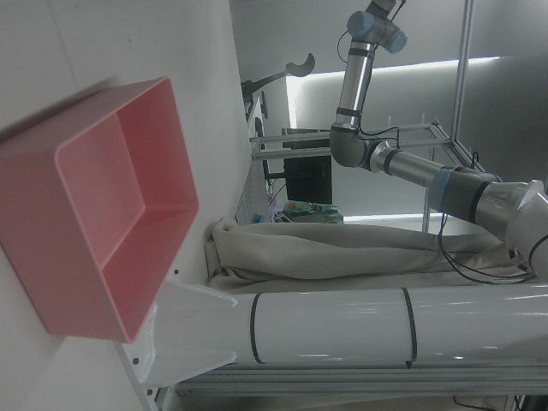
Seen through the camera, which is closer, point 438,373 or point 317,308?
point 317,308

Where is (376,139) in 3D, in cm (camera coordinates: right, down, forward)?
(33.2, -21.1, 130.6)

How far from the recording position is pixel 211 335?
667 mm

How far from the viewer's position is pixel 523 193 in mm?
864

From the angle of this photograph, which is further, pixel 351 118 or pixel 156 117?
pixel 351 118

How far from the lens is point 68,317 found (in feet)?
1.408

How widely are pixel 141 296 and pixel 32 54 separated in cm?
31.5

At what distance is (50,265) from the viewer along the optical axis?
39.3 centimetres

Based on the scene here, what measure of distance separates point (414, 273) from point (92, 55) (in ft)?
2.964

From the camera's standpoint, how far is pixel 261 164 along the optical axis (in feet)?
7.046

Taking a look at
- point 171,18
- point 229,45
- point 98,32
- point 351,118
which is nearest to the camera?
point 98,32

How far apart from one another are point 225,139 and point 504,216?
86.8 cm

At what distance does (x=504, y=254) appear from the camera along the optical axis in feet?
3.302

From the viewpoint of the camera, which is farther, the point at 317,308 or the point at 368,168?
the point at 368,168

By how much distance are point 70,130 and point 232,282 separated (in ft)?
2.373

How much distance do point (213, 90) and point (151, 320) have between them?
0.787 meters

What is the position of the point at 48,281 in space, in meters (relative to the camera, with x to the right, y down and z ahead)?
(-0.233, 0.079, 0.405)

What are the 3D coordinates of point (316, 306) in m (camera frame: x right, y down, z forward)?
(0.068, 0.173, 0.666)

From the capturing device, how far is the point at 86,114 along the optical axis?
0.442m

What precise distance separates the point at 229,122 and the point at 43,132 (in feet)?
3.485

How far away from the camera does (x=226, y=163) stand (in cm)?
135.1

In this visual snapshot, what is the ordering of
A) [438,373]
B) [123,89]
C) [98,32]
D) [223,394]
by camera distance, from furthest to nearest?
[223,394]
[438,373]
[98,32]
[123,89]

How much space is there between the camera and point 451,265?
40.19 inches
